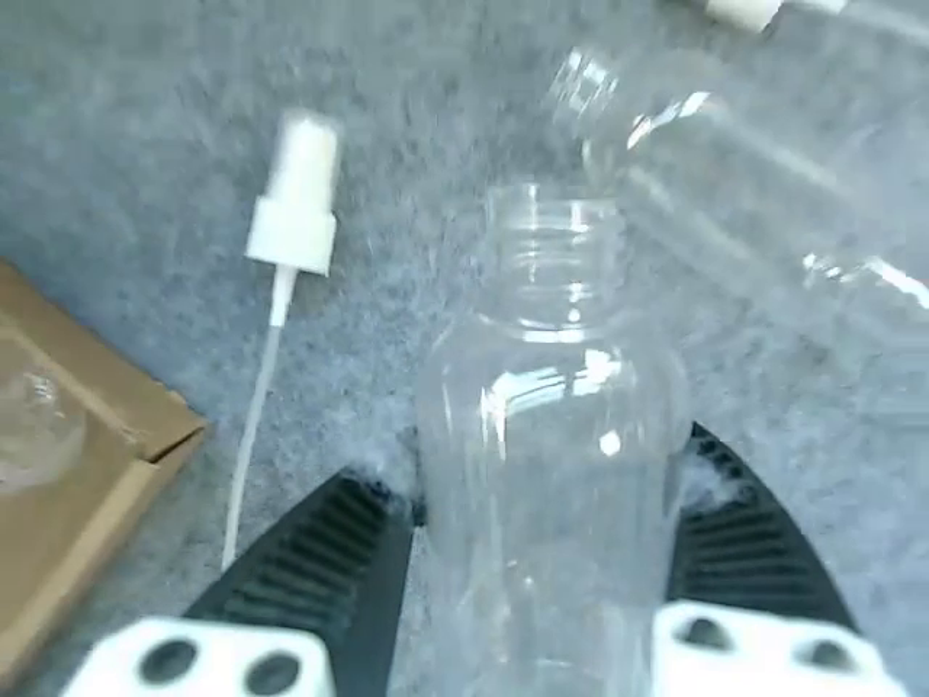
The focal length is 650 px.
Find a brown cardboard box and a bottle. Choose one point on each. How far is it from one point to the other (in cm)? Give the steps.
Brown cardboard box: at (66, 526), depth ≈ 20.8 cm
Bottle: at (704, 166), depth ≈ 19.2 cm
Gap across the image ≈ 22.5 cm
Depth gap = 20.8 - 19.2 = 1.6 cm
Total distance = √(gap across the image² + depth gap²) = √(22.5² + 1.6²) = 22.6 cm
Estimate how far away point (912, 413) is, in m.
0.203
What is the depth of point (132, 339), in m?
0.201
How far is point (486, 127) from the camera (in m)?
0.190
